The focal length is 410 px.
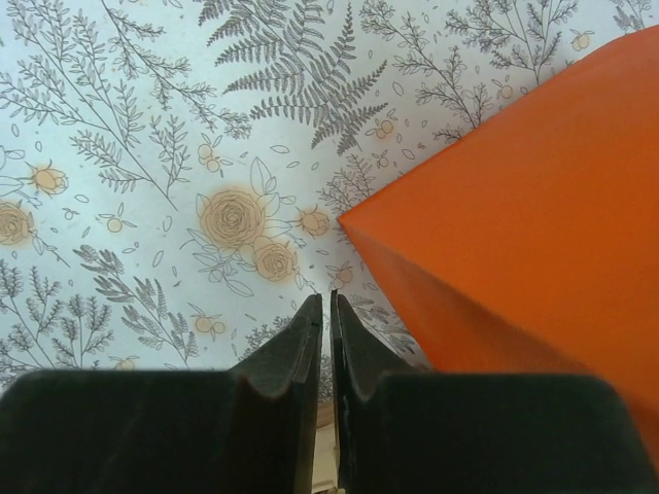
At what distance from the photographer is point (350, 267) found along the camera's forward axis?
0.29m

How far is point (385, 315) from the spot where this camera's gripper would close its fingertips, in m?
0.17

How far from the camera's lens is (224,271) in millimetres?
282

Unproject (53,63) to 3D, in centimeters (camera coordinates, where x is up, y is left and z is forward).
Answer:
(11.6, 17.0, 24.6)

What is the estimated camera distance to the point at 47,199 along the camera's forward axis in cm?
25.7

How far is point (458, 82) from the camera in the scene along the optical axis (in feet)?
0.94

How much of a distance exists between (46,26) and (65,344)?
20.2 centimetres

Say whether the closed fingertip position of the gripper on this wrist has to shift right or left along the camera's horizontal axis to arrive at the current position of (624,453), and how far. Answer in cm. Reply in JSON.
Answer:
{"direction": "right", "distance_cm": 2.4}

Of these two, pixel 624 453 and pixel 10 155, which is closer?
pixel 624 453

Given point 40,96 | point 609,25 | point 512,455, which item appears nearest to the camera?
point 512,455

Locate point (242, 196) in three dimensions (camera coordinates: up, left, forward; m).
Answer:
(0.038, 0.060, 0.276)

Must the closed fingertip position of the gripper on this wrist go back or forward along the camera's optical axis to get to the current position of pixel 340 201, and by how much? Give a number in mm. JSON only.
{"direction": "forward", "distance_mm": 137}

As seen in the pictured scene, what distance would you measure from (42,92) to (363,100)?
203 mm

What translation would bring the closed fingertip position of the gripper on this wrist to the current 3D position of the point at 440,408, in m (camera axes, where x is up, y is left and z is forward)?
(0.005, -0.011, -0.113)

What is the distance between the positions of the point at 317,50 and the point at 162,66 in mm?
101

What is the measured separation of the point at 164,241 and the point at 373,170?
0.498ft

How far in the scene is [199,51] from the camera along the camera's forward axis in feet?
0.84

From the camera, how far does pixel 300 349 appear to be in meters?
0.10

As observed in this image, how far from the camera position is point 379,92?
0.914 ft

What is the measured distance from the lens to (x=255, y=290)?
0.29m

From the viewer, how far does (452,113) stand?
28.9 cm

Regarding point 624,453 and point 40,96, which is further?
point 40,96

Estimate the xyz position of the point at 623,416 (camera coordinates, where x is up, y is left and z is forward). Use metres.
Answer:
(-0.013, -0.024, 0.032)

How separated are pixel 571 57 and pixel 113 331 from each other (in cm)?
38.4

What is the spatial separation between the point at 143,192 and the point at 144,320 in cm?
8.8

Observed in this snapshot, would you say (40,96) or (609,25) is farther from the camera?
(609,25)

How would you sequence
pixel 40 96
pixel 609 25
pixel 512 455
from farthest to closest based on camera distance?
pixel 609 25 → pixel 40 96 → pixel 512 455
